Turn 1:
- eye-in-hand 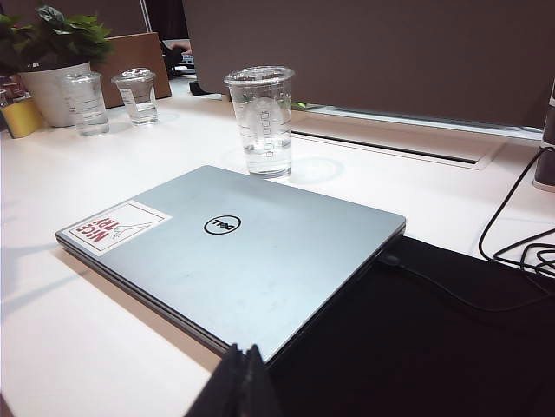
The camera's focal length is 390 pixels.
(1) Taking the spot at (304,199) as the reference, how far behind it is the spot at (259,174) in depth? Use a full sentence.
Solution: From the camera, the spot at (259,174) is more distant than the spot at (304,199) by 0.109 m.
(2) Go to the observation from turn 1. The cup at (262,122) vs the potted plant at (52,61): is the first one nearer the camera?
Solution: yes
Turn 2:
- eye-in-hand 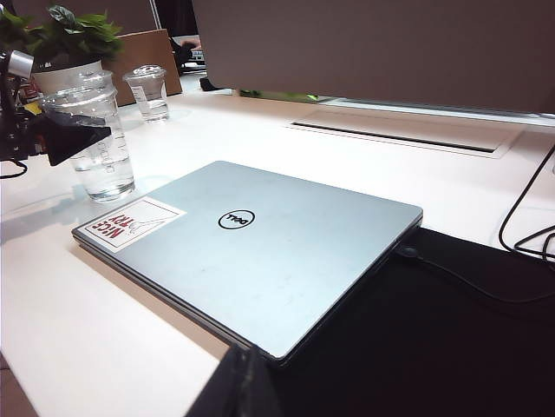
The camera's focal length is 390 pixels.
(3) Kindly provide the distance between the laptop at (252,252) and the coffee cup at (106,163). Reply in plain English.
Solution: Straight-line distance, the laptop at (252,252) to the coffee cup at (106,163): 0.279 m.
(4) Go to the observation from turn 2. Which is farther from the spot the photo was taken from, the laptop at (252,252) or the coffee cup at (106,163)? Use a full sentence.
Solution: Between the laptop at (252,252) and the coffee cup at (106,163), the one lying at greater depth is the coffee cup.
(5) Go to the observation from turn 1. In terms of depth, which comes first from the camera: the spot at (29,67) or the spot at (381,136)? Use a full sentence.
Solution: For the spot at (29,67) versus the spot at (381,136), closer to the camera is the spot at (381,136).
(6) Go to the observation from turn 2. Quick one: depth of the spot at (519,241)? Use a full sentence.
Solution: From where the picture was taken, the spot at (519,241) is about 0.368 m away.
